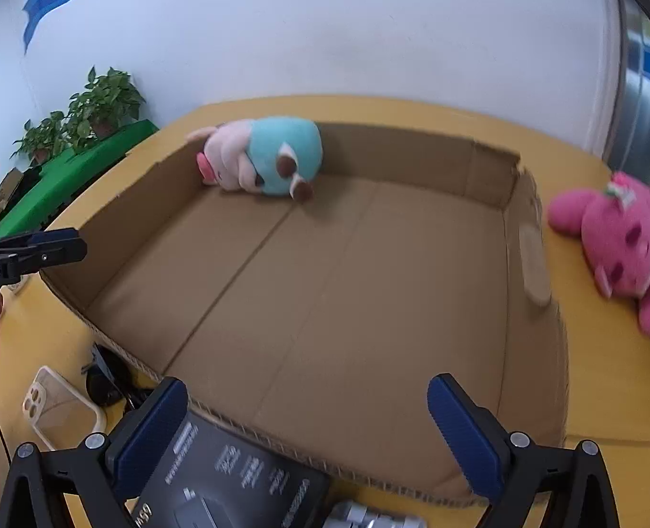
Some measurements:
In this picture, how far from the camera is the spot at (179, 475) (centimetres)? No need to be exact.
12 cm

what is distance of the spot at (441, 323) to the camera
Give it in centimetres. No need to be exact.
23 cm

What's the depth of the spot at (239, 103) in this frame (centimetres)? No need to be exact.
85 cm

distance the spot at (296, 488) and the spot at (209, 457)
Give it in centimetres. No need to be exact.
5 cm

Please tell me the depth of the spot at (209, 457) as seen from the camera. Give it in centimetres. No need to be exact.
13 cm

